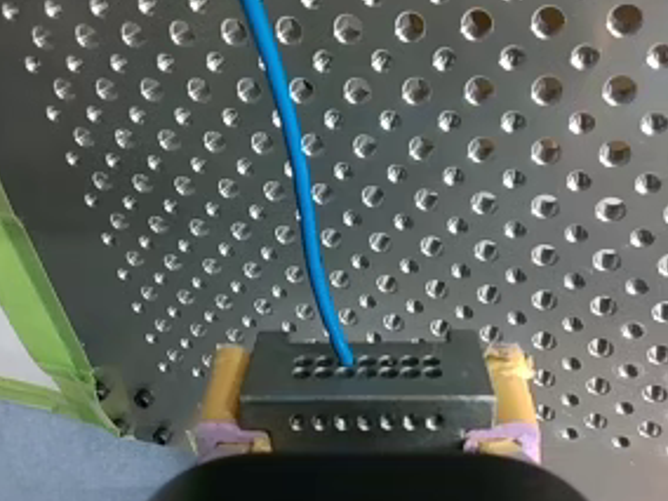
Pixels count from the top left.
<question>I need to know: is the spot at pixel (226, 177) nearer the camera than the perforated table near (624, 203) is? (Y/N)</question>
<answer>N</answer>
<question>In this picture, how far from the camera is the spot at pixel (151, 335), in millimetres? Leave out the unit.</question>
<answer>350</answer>
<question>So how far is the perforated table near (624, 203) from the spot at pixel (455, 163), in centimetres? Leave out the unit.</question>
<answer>5.5</answer>
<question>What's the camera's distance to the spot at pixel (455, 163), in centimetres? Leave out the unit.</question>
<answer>23.3</answer>
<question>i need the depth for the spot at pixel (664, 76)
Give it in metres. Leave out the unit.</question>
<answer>0.194</answer>
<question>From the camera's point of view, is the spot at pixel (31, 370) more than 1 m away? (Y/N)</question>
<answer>N</answer>
